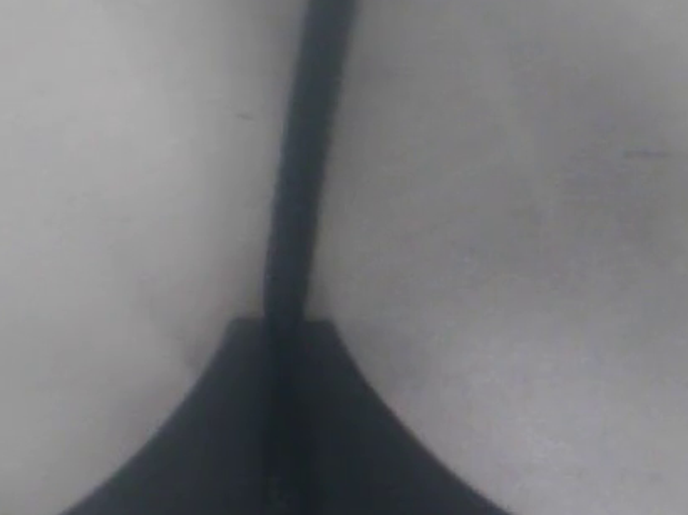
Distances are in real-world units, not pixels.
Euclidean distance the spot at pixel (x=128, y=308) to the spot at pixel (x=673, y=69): 3 inches
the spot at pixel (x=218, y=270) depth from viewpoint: 5 inches
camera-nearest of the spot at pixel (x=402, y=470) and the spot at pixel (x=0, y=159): the spot at pixel (x=402, y=470)
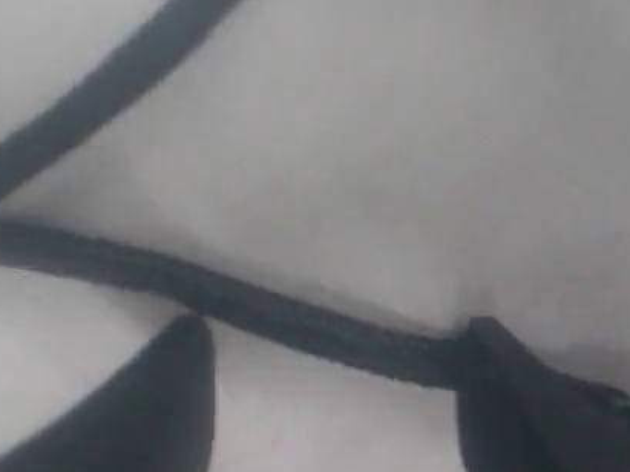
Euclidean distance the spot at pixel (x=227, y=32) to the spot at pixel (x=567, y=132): 2 inches
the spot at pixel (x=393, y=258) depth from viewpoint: 5 inches
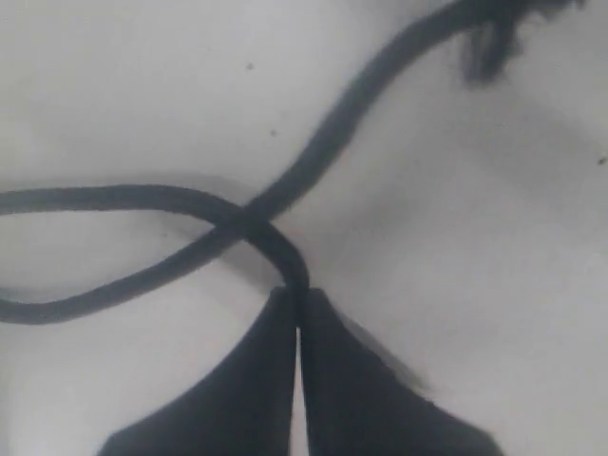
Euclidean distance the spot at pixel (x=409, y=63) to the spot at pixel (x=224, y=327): 4 inches
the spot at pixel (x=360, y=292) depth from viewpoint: 5 inches
